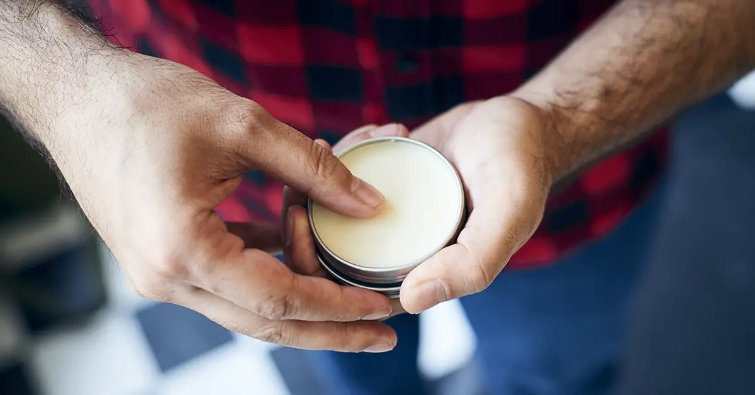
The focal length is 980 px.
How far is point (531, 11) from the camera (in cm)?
45.8
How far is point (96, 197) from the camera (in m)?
0.373
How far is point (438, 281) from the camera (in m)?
0.384
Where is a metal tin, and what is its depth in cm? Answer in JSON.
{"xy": [382, 274], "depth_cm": 40.1}
